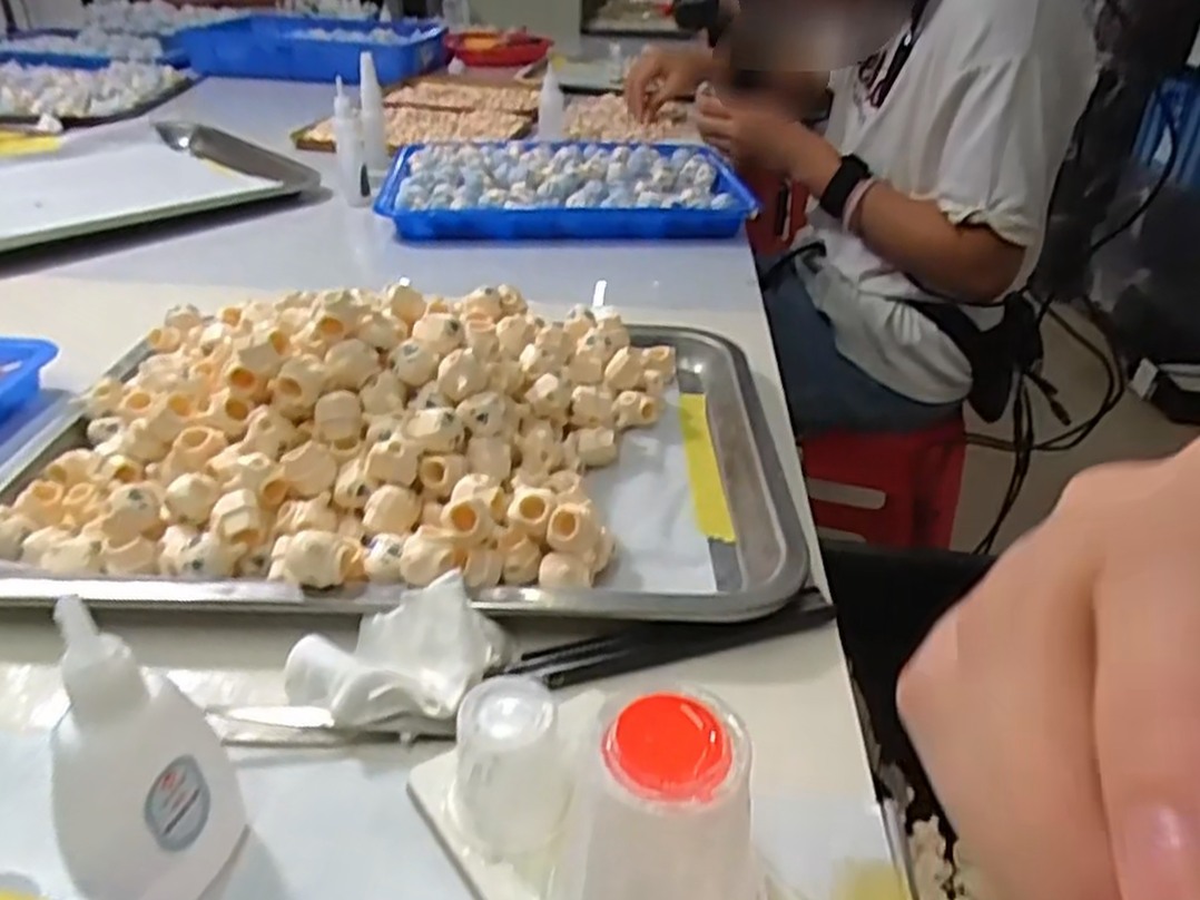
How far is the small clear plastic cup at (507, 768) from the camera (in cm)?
24.7
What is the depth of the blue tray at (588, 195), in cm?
80.1
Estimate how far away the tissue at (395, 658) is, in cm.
29.5
